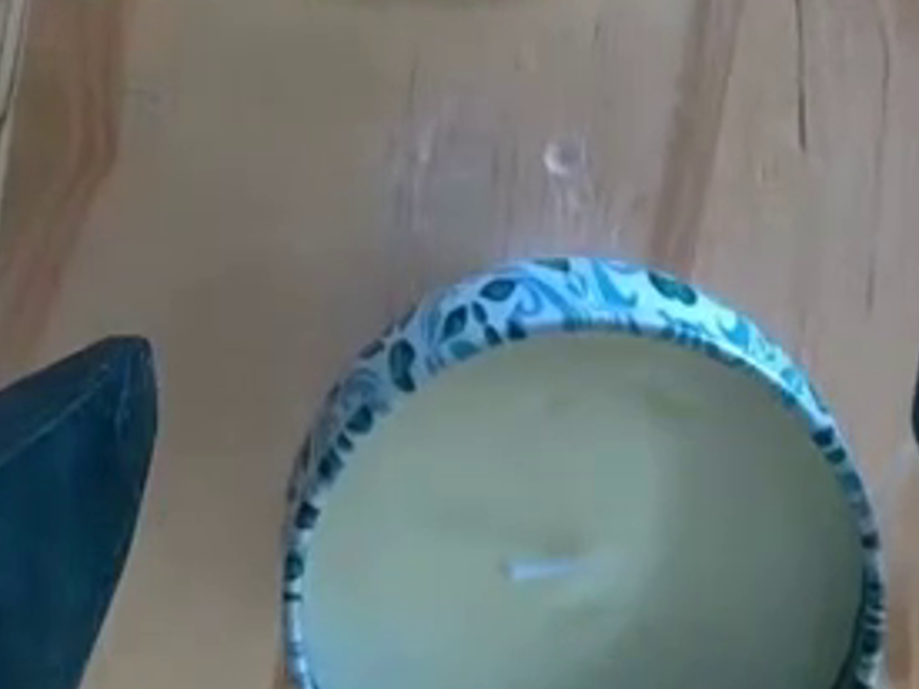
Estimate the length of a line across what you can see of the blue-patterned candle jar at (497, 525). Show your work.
Real size ≈ 5.8 cm
Endpoints: (285, 525), (873, 525)
Size in the image = 873 − 285 = 588 px
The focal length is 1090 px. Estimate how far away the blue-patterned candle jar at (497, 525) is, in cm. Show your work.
Distance = focal length × real size ÷ size in the image = 1090 × 5.8 ÷ 588 = 10.8 cm
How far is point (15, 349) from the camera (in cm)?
14.0
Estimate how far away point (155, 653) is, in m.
0.144
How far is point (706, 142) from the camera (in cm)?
14.0
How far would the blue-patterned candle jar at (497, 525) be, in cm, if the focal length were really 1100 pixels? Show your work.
Distance = focal length × real size ÷ size in the image = 1100 × 5.8 ÷ 588 = 10.9 cm
